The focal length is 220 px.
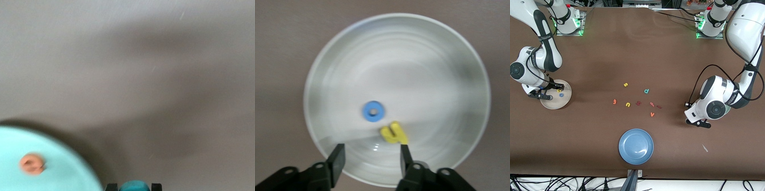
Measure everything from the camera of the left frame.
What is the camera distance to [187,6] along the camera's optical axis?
18.7 centimetres

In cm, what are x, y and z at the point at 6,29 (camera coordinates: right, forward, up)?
(-10.8, 21.2, 5.9)

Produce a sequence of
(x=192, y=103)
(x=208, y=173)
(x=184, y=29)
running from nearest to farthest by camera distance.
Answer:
(x=184, y=29) < (x=192, y=103) < (x=208, y=173)

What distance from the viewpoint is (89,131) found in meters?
0.238

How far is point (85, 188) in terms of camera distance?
25.3cm

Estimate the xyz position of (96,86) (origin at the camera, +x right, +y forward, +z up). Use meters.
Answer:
(-0.030, 0.220, 0.008)

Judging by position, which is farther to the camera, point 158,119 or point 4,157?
point 4,157

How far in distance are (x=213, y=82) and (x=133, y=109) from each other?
0.083 metres

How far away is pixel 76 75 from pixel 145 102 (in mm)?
72

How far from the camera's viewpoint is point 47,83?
0.225 meters

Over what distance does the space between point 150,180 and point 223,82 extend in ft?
0.457

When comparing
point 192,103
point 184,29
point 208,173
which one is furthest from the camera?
point 208,173

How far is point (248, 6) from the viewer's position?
181 millimetres

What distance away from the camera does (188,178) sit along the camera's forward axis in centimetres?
24.6

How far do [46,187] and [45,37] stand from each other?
173 millimetres

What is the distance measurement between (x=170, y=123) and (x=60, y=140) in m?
0.122

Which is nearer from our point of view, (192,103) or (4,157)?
(192,103)

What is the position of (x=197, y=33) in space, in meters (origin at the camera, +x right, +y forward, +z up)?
(0.062, 0.193, 0.054)

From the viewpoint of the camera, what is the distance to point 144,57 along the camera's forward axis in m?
0.206

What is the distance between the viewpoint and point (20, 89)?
0.230 meters

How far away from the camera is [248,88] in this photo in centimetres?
20.4

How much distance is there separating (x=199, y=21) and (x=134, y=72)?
0.073 m

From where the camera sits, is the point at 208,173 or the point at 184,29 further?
the point at 208,173
